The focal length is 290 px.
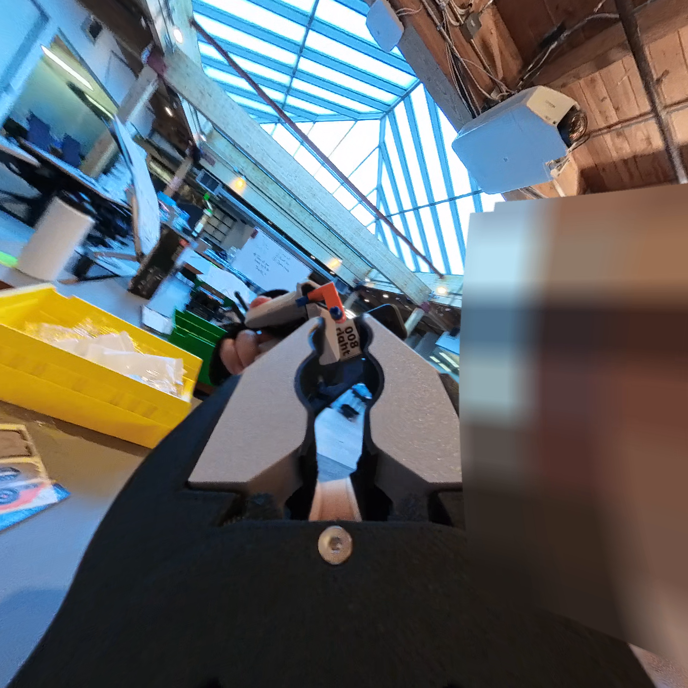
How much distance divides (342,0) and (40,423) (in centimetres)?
638.8

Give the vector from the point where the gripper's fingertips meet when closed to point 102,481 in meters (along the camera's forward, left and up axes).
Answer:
(0.218, 0.310, -0.191)

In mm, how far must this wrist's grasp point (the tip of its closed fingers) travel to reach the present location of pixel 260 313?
78

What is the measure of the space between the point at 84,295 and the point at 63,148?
539.4 centimetres

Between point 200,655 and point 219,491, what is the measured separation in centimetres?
2.7

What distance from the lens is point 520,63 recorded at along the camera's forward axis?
85.07 inches

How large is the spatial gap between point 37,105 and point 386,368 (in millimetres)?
8316

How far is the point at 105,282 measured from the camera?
3.096 ft

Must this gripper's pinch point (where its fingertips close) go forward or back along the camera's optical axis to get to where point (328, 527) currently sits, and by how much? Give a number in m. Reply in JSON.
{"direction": "back", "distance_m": 0.100}

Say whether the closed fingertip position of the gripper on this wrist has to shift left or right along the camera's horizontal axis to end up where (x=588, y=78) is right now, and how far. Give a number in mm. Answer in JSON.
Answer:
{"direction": "right", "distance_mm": 1708}

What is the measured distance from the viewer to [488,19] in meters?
1.988

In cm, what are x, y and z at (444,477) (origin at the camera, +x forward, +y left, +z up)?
(6.5, -2.3, -3.0)

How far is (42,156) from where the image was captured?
10.081 ft

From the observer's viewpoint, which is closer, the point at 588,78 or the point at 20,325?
the point at 20,325

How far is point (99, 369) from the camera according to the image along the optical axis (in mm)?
400

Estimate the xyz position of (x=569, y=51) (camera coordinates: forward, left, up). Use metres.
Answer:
(1.946, -1.523, 1.975)

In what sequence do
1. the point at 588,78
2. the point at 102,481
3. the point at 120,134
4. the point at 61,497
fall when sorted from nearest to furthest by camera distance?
the point at 61,497 < the point at 102,481 < the point at 120,134 < the point at 588,78

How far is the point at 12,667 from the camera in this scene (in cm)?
20.8

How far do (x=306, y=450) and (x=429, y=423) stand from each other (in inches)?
1.32

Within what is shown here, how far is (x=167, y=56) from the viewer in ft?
16.281

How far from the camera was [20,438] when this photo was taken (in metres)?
0.352

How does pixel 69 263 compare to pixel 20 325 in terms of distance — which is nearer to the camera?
pixel 20 325

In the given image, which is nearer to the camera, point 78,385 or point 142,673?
point 142,673

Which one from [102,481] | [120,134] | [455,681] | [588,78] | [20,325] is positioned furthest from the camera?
[588,78]

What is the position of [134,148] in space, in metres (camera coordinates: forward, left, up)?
(1.125, 0.815, 0.761)

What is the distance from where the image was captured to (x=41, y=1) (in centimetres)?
413.0

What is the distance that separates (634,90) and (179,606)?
319.9 cm
